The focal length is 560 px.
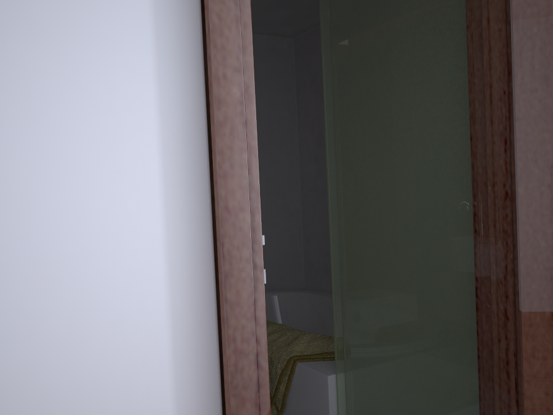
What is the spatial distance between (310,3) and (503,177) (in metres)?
2.40

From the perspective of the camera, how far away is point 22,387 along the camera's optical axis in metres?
0.82

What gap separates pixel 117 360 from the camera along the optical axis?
89 cm

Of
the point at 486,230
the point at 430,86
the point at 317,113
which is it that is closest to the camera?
the point at 486,230

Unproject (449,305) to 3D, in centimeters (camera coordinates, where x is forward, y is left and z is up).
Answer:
(169, -53, -30)

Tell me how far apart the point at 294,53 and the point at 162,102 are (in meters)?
3.40

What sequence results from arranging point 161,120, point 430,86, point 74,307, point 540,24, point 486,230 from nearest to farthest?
1. point 74,307
2. point 161,120
3. point 540,24
4. point 486,230
5. point 430,86

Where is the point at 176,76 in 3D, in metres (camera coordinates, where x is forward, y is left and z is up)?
(0.94, 0.17, 0.22)

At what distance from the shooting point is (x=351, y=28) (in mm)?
2028

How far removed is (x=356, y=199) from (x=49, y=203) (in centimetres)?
137

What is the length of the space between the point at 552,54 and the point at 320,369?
1483 mm

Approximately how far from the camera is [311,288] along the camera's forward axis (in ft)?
13.6

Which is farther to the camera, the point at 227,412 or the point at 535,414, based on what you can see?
the point at 535,414

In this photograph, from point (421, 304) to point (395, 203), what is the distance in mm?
344

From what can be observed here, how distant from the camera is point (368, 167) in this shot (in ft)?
6.50

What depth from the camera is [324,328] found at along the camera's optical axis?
3.66 metres

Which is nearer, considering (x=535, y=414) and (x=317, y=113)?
(x=535, y=414)

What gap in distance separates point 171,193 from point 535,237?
85 cm

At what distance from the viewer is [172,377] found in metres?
0.93

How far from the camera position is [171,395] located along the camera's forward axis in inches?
36.6

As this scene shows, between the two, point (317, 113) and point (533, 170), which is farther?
point (317, 113)

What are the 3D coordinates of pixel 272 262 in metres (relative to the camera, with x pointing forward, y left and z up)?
(4.08, 0.03, -0.41)

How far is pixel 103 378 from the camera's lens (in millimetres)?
874
